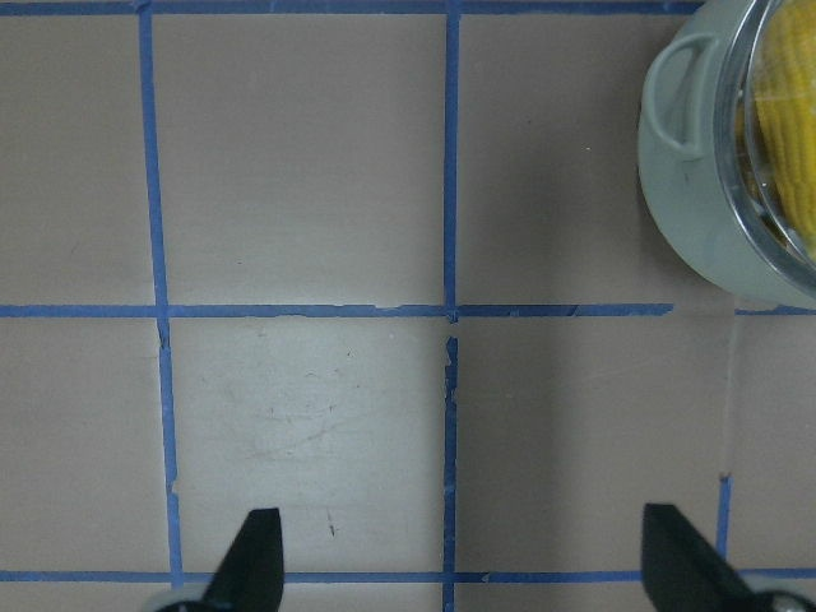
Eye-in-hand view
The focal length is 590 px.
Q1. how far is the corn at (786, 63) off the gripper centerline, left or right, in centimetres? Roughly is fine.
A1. About 23 cm right, I think.

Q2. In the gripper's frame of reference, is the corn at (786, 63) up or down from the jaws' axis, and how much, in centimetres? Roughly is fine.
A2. You'd move 19 cm up.

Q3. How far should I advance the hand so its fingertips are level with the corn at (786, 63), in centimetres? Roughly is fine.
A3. 24 cm along the approach axis.

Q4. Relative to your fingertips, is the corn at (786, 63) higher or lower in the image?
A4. In the image, the corn at (786, 63) appears higher than the fingertips.

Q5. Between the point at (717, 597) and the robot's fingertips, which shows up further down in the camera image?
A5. In the camera image, the point at (717, 597) appears further down.

